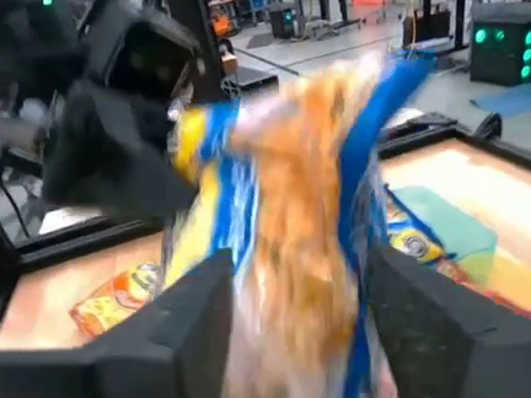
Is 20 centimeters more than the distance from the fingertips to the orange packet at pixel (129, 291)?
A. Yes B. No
B
